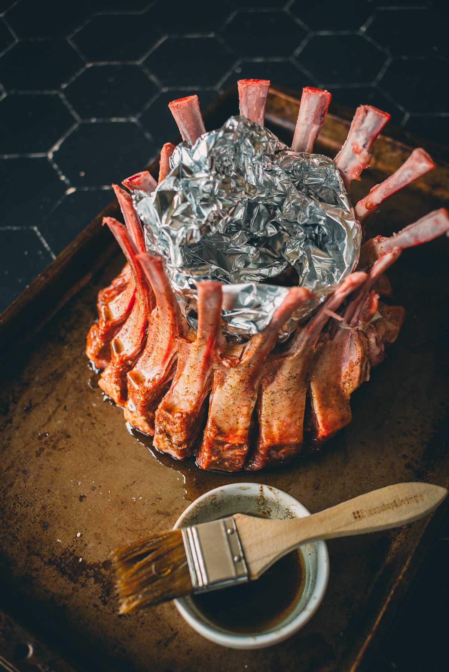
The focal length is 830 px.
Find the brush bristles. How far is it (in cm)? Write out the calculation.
Pixel: (152, 571)
Endpoints: (120, 607), (183, 542)
Size in pixels = √((183 - 120)² + (607 - 542)²) = 91 px
Real size ≈ 5.2 cm
Depth = focal length × real size / size in pixels = 830 × 5.2 / 91 = 47.4 cm
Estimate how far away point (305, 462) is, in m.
0.561
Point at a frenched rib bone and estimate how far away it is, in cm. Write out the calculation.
Pixel: (292, 387)
Endpoints: (257, 469), (353, 273)
Size in pixels = √((353 - 257)² + (469 - 273)²) = 218 px
Real size ≈ 13.8 cm
Depth = focal length × real size / size in pixels = 830 × 13.8 / 218 = 52.5 cm
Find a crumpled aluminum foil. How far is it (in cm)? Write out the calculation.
Pixel: (250, 223)
Endpoints: (134, 191), (357, 259)
Size in pixels = √((357 - 134)² + (259 - 191)²) = 233 px
Real size ≈ 14.7 cm
Depth = focal length × real size / size in pixels = 830 × 14.7 / 233 = 52.4 cm
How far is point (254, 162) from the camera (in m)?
0.523
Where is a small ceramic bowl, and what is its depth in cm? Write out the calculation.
Pixel: (270, 510)
Endpoints: (243, 483), (272, 643)
Size in pixels = √((272 - 243)² + (643 - 483)²) = 163 px
Real size ≈ 9.8 cm
Depth = focal length × real size / size in pixels = 830 × 9.8 / 163 = 49.9 cm
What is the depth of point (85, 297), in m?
0.633
